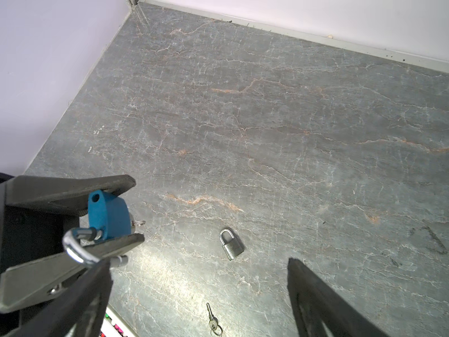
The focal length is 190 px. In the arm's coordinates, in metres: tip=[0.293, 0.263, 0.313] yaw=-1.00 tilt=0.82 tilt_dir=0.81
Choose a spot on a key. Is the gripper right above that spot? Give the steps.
Key: pixel (212, 319)
Going straight down, the gripper lands at: (233, 239)
Gap right in the image ~ -0.049 m
Gap up in the image ~ -0.130 m
Image right, in the arm's axes = (cos(yaw), sin(yaw)) = (cos(-1.00), sin(-1.00)) = (0.540, -0.841)
Image up, in the arm's axes = (-sin(yaw), cos(yaw)) = (0.841, 0.540)
Move = gap right * image right + gap up * image up = -0.049 * (0.540, -0.841) + (-0.130) * (0.841, 0.540) = (-0.136, -0.029) m
Target = tip + move = (0.293, 0.263) + (-0.136, -0.029) = (0.157, 0.234) m
Distance to move = sqrt((-0.136)**2 + (-0.029)**2) = 0.139 m
Lined up (within 0.02 m)? 0.139 >= 0.02, so no
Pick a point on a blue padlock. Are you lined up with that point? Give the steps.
Blue padlock: pixel (108, 215)
Going straight down, the gripper lands at: (233, 239)
Gap right in the image ~ -0.072 m
Gap up in the image ~ 0.027 m
Image right, in the arm's axes = (cos(yaw), sin(yaw)) = (cos(-1.00), sin(-1.00)) = (0.540, -0.841)
Image up, in the arm's axes = (-sin(yaw), cos(yaw)) = (0.841, 0.540)
Move = gap right * image right + gap up * image up = -0.072 * (0.540, -0.841) + 0.027 * (0.841, 0.540) = (-0.016, 0.075) m
Target = tip + move = (0.293, 0.263) + (-0.016, 0.075) = (0.277, 0.338) m
Distance to move = sqrt((-0.016)**2 + 0.075**2) = 0.077 m
Lined up (within 0.02 m)? 0.077 >= 0.02, so no
